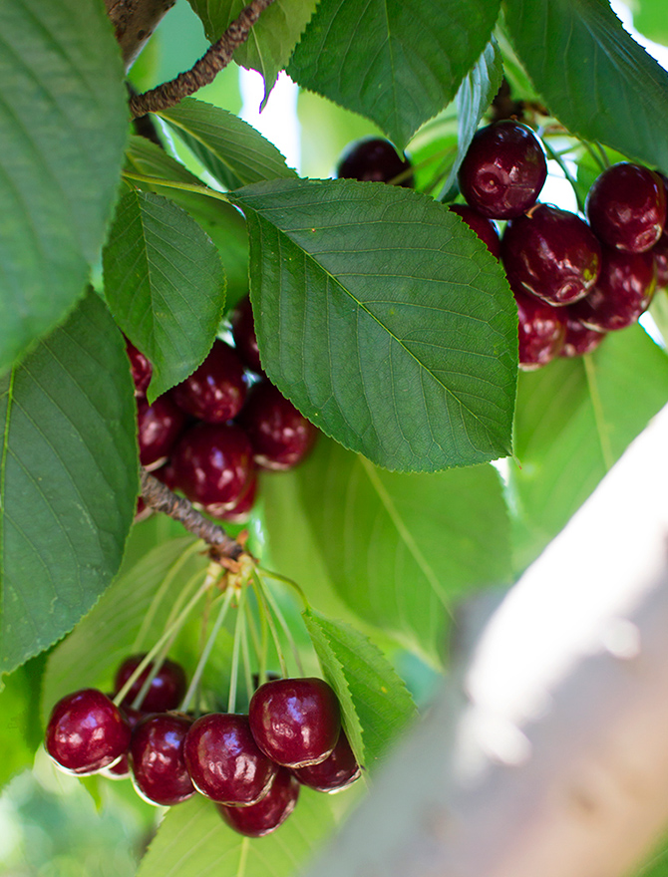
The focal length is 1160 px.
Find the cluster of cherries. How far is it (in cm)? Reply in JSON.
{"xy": [209, 744], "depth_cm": 29.6}
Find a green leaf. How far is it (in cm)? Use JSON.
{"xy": [382, 321], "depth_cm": 28.7}
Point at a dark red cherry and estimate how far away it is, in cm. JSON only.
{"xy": [551, 254], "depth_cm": 32.0}
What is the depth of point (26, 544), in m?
0.275
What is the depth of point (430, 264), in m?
0.286
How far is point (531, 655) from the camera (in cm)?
17.0
